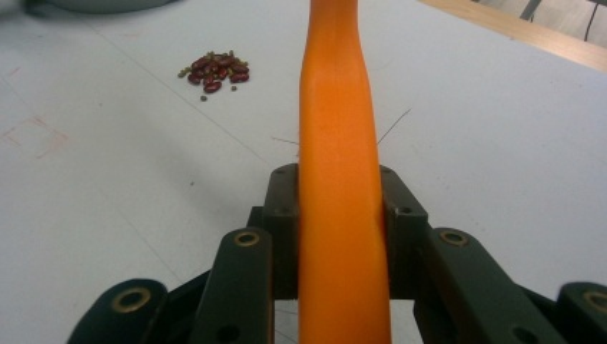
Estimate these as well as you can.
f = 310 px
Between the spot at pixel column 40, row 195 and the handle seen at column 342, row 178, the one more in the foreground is the handle seen at column 342, row 178.
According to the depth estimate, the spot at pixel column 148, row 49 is 0.30 meters from the camera.
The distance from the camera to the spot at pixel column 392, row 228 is 0.08 meters.
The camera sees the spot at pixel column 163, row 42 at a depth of 0.31 meters.
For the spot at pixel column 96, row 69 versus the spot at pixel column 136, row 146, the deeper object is the spot at pixel column 96, row 69.
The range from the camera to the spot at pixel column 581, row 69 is 0.31 meters.
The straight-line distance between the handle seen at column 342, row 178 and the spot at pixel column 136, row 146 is 0.20 meters.
